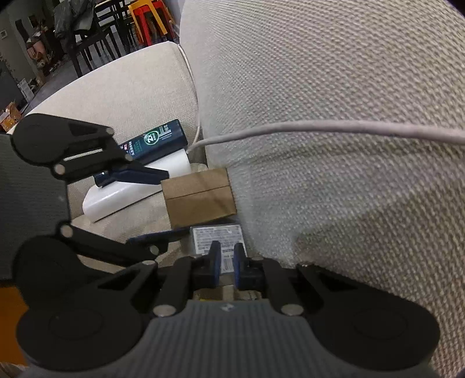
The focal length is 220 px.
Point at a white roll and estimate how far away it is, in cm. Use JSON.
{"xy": [100, 202], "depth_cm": 25.5}
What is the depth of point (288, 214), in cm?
12.1
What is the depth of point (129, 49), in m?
1.720
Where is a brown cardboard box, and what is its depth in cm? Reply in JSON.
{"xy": [200, 197], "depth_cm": 19.0}
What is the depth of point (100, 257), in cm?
11.7
